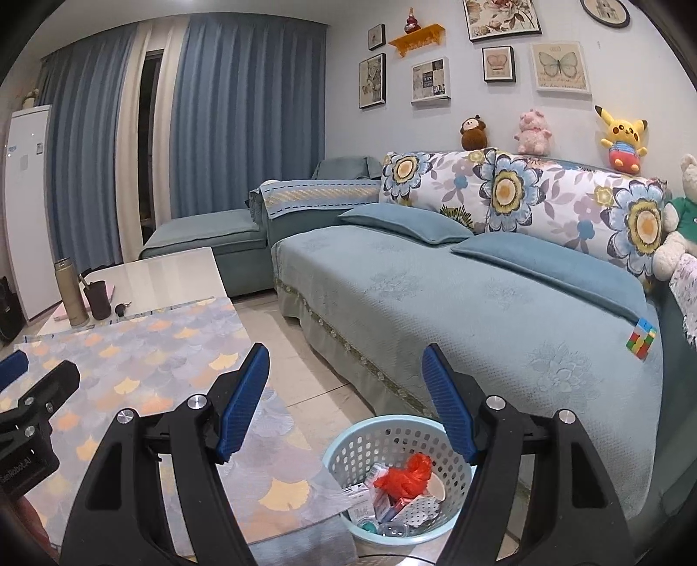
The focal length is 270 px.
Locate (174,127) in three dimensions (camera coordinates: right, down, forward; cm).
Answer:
(-148.5, -132.7, 163.9)

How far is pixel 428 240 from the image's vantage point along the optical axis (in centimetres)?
89.9

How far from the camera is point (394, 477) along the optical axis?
41.3 cm

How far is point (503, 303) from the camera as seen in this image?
524mm

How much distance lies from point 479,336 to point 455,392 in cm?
41.9

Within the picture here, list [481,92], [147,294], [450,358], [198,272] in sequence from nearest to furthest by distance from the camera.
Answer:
[450,358] < [147,294] < [198,272] < [481,92]

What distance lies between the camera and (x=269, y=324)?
1256mm

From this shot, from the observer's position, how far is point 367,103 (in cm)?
173.7

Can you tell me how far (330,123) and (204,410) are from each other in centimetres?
267.9

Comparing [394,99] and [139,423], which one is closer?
[139,423]

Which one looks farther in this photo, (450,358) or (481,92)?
(481,92)

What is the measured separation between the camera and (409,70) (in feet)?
4.365

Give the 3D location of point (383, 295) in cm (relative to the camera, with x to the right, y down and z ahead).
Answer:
(8.1, 3.0, 63.3)

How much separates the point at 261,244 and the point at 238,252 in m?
0.135

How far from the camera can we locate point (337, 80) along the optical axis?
197.7 centimetres

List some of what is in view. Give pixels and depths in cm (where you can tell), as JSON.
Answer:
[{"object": "colourful cube puzzle", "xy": [641, 341]}, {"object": "pale blue plastic basket", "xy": [375, 423], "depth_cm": 46.3}, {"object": "crumpled red plastic bag", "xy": [404, 476], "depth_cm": 40.2}, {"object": "blue sofa", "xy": [435, 295], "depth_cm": 59.4}]

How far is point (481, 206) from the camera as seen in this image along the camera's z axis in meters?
0.944

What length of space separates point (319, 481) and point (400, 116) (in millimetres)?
1891
